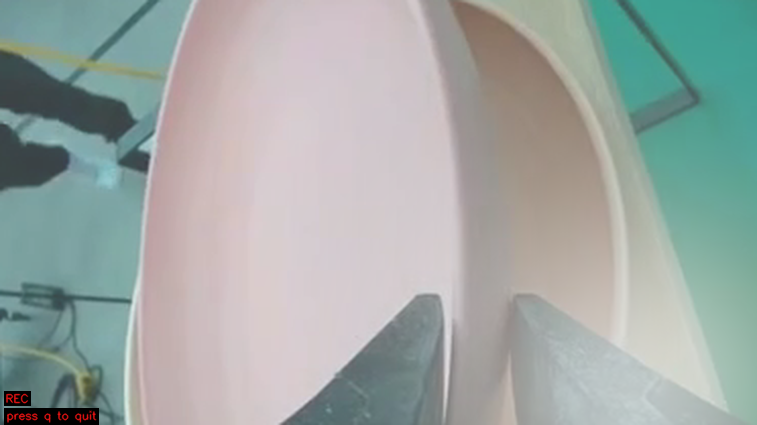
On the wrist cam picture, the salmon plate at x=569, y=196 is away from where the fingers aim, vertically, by 0.006 metres up.
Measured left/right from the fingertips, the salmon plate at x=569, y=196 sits 0.026 metres to the right.
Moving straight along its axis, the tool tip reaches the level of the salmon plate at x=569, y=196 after 0.058 metres.
